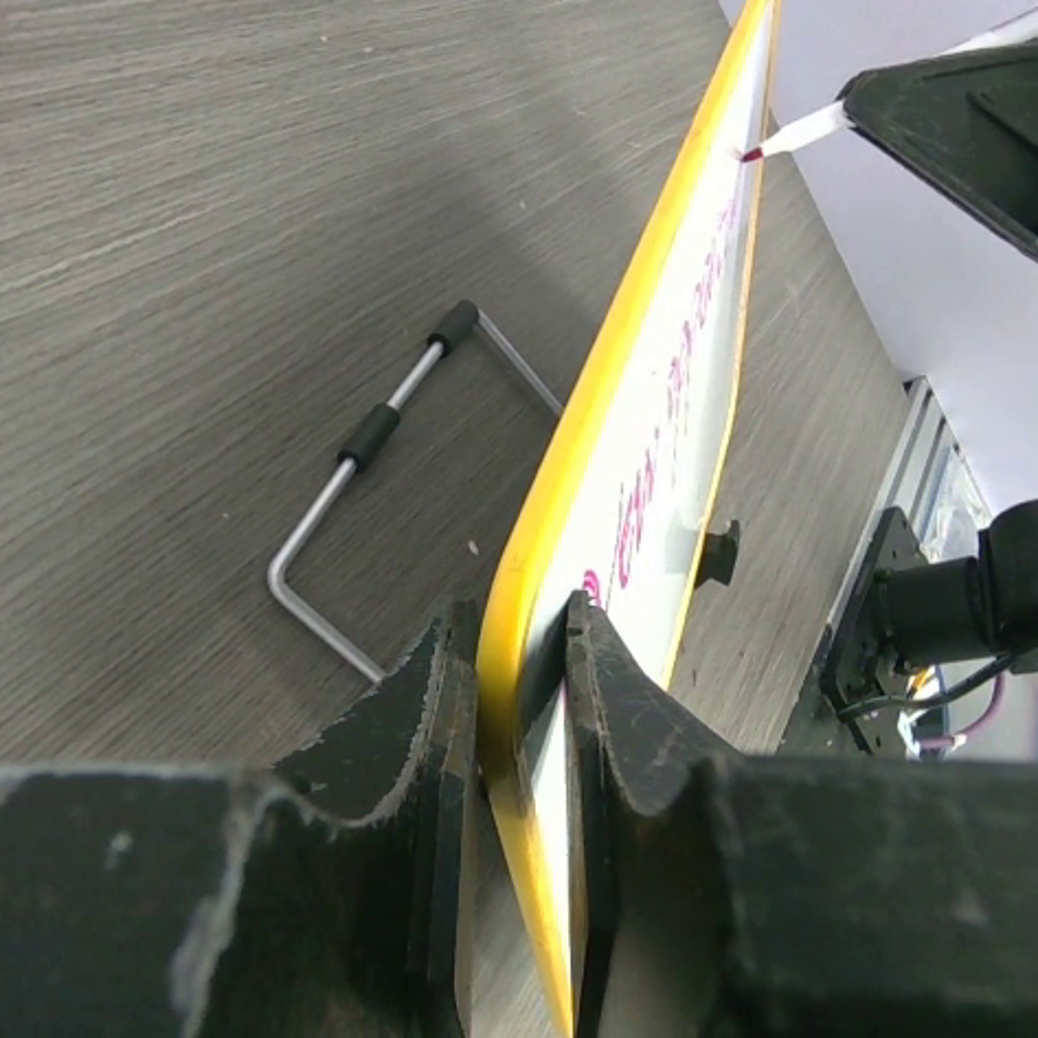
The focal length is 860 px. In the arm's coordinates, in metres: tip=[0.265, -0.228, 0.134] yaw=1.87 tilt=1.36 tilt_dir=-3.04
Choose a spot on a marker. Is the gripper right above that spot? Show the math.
Marker: at (830, 117)
Spot straight below the gripper: (209, 714)
Offset right in the picture ≈ 0.108 m
Offset up in the picture ≈ 0.179 m
Picture right, in the arm's axes = (cos(yaw), sin(yaw)) = (cos(1.87), sin(1.87)) = (-0.295, 0.956)
Picture up, in the arm's axes = (-sin(yaw), cos(yaw)) = (-0.956, -0.295)
Move = offset right × picture right + offset up × picture up = 0.108 × (-0.295, 0.956) + 0.179 × (-0.956, -0.295) = (-0.203, 0.050) m
Target = tip + move = (0.265, -0.228) + (-0.203, 0.050) = (0.062, -0.178) m
Distance to move = √((-0.203)² + 0.050²) = 0.209 m
Lined up (within 0.02 m)? 0.209 ≥ 0.02, so no
